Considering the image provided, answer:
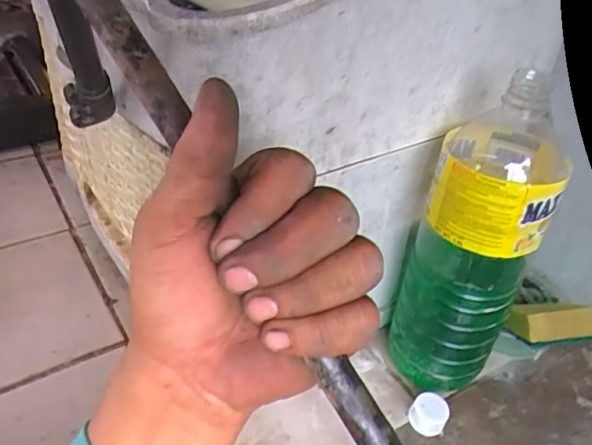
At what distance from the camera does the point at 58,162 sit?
719 mm

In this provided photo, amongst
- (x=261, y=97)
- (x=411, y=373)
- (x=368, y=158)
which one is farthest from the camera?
(x=411, y=373)

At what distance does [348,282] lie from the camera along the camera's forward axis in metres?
0.198

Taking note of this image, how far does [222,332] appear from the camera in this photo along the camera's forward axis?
0.693 ft

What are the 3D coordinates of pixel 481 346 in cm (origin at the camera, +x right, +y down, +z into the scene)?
(15.4, 10.3, 43.4)

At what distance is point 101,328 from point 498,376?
382mm

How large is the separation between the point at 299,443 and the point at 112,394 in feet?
0.796

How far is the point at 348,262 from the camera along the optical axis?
0.652ft

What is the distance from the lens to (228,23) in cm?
26.2

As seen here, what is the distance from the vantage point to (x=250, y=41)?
10.84 inches

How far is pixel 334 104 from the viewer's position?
12.99 inches

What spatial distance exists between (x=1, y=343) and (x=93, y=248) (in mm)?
138

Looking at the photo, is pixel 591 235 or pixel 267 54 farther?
pixel 591 235

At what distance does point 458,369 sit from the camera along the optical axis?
451mm

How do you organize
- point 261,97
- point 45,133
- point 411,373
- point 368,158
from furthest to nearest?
point 45,133, point 411,373, point 368,158, point 261,97

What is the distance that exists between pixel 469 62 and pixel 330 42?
0.139 metres

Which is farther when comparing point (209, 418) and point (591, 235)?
point (591, 235)

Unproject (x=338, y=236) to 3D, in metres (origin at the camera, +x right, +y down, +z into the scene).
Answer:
(0.016, 0.005, 0.196)

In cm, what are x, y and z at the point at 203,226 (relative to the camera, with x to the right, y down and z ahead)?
(-3.5, 0.2, 20.2)

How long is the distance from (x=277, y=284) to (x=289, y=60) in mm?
147

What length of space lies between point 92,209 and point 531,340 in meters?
0.461

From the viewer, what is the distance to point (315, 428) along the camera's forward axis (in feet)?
1.446

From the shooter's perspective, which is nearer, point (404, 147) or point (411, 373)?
point (404, 147)
